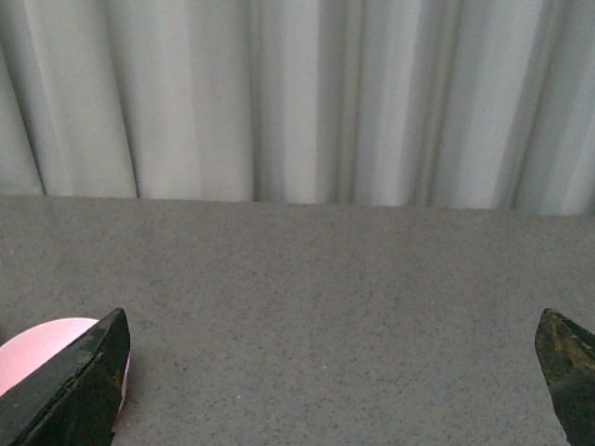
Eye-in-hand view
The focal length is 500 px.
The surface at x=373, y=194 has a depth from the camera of 743 mm.
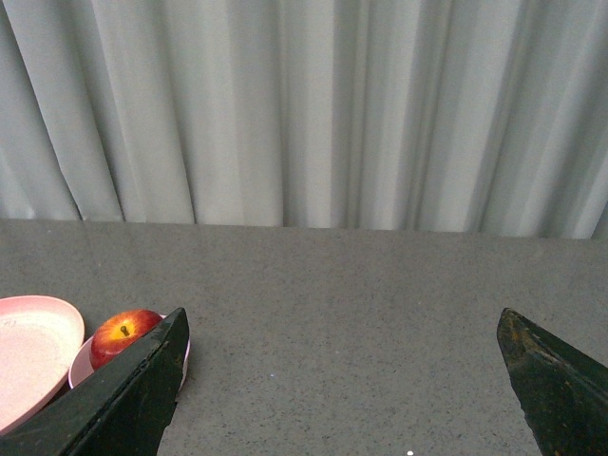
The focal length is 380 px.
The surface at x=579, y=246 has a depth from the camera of 661 mm.
